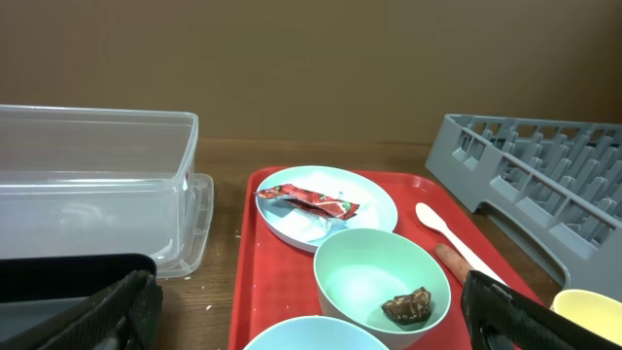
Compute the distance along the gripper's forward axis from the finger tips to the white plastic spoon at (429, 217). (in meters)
0.286 m.

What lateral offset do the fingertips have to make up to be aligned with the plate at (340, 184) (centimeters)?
Right by 4.2 cm.

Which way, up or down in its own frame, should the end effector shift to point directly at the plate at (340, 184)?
Down.

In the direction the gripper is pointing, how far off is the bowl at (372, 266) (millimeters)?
185 mm.

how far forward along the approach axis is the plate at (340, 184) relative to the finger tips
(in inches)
13.4 in.

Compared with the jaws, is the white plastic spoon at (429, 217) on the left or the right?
Right.

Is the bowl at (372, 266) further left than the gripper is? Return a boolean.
False

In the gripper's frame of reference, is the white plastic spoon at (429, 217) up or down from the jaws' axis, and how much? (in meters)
Down by 0.164 m.

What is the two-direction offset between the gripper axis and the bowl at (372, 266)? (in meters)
Right by 0.065 m / down by 0.159 m.

